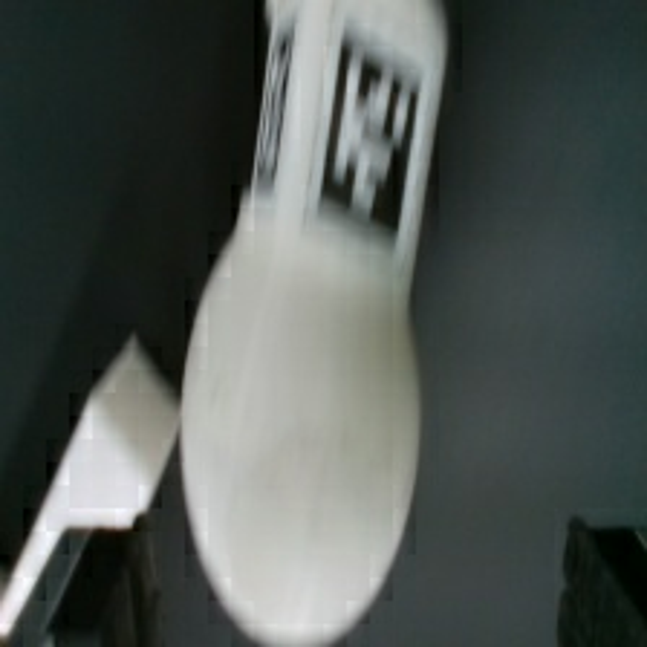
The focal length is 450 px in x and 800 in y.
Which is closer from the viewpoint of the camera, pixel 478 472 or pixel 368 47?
pixel 368 47

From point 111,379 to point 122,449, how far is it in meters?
0.01

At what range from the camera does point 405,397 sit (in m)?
0.10

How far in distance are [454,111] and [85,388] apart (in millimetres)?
128

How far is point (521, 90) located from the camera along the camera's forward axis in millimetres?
144

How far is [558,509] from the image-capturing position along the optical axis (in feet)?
0.54

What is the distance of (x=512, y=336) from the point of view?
15.4 cm

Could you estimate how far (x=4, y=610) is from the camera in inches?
4.81

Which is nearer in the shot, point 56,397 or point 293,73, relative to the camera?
point 293,73

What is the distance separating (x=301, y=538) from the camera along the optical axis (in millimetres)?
98

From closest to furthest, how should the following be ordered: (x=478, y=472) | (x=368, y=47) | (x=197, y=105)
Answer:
(x=368, y=47) < (x=197, y=105) < (x=478, y=472)

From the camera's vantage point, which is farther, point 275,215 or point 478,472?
point 478,472

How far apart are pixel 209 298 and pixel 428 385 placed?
0.257ft

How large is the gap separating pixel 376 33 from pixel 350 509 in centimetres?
5.9

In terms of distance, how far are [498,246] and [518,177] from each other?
0.01 m

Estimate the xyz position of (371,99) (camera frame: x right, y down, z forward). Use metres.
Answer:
(0.010, -0.028, 0.102)

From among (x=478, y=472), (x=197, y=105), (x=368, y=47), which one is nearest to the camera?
(x=368, y=47)

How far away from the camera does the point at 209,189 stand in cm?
14.2

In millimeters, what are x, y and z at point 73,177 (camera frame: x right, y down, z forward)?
(-78, -24, 140)

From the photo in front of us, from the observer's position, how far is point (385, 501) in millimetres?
102

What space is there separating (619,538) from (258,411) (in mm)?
67

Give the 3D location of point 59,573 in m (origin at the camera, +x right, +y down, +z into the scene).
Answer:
(-0.042, 0.022, 0.072)

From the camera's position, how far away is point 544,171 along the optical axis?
14.8 cm
